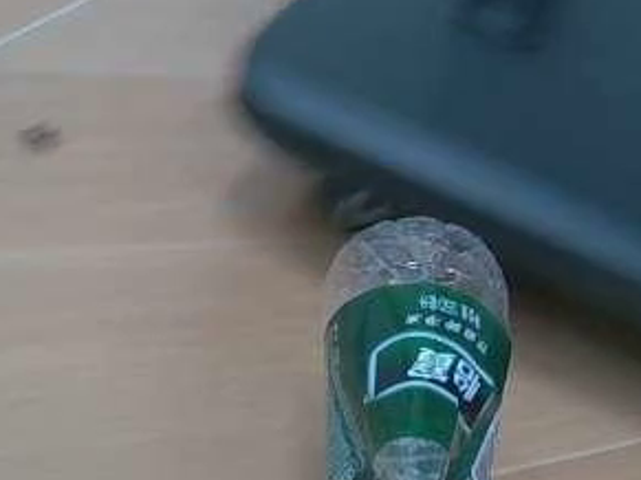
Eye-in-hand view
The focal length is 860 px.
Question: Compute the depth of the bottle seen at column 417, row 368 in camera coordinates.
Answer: Approximately 21.7 cm.

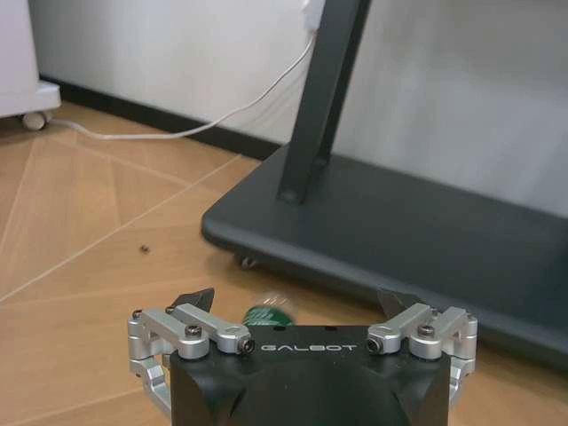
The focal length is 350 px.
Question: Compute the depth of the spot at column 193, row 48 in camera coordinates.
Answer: Approximately 83.4 cm.

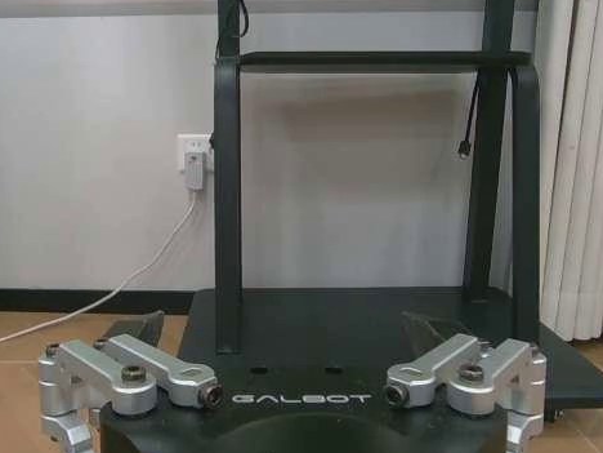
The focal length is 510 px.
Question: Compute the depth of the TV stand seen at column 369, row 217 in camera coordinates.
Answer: Approximately 118.9 cm.

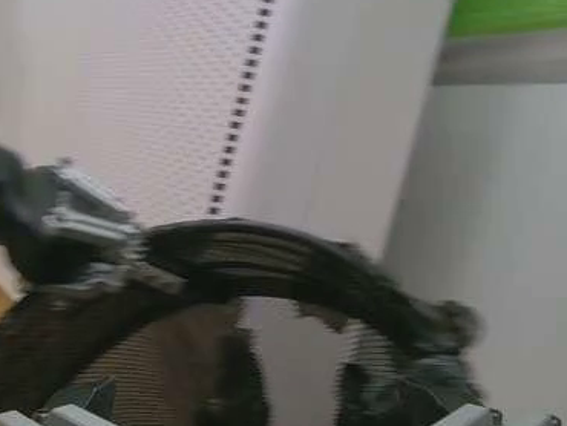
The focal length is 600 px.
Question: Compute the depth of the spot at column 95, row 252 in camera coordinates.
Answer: Approximately 29.3 cm.

